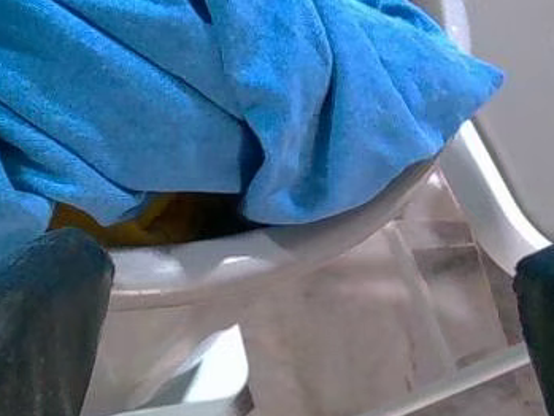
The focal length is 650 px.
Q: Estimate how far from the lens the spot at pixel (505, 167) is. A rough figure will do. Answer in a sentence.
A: The spot at pixel (505, 167) has a depth from the camera of 516mm.
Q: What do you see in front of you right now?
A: A blue cloth is draped over the rim of a pale container or basket above a tiled floor, with dark gripper fingers at the left and right edges.
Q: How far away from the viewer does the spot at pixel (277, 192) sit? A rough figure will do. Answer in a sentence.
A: Measured from the camera, the spot at pixel (277, 192) is 175mm away.
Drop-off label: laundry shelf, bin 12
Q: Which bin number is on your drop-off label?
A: Bin 12.
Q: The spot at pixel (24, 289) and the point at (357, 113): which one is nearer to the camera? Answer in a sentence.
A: In this photo, of the spot at pixel (24, 289) and the point at (357, 113), the one closer to the camera is the spot at pixel (24, 289).
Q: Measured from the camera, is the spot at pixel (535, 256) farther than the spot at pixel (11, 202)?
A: No.
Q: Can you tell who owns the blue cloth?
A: No, the photo can't show that.
